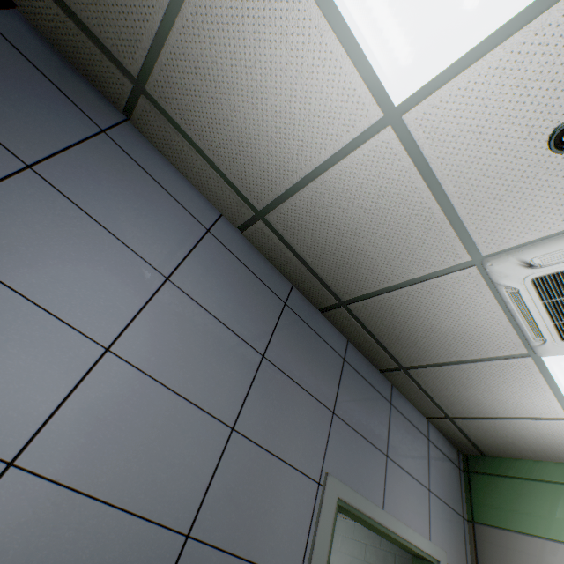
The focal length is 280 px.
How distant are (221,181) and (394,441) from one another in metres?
2.77

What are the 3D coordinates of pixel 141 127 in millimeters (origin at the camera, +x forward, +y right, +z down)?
(1800, -897, -987)

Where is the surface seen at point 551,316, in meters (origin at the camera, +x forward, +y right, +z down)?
(1.73, 1.65, 0.21)

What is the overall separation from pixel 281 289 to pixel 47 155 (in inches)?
63.7

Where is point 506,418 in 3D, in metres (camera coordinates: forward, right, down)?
(2.77, 2.20, 1.34)

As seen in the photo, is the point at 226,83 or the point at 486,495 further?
the point at 486,495

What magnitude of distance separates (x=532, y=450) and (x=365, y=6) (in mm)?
4176

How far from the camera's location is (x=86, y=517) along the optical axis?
1.11m

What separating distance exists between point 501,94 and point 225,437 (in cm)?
209

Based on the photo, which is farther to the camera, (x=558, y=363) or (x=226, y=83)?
(x=558, y=363)

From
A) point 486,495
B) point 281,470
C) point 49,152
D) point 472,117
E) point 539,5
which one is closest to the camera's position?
point 539,5

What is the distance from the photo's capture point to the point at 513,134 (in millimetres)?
1227

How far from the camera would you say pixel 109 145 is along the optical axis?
1659 millimetres

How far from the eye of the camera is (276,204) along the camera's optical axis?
1896mm

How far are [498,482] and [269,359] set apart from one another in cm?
335

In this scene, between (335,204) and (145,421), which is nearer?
(145,421)

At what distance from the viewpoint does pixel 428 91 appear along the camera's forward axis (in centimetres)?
123

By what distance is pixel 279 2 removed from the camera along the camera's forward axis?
117cm

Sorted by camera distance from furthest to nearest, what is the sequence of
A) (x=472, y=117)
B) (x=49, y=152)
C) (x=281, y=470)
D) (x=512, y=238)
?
(x=281, y=470) > (x=512, y=238) > (x=49, y=152) > (x=472, y=117)

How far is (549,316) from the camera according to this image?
174 centimetres

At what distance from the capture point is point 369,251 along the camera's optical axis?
1899 mm

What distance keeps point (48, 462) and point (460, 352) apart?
8.73 ft

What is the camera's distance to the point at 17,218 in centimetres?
125
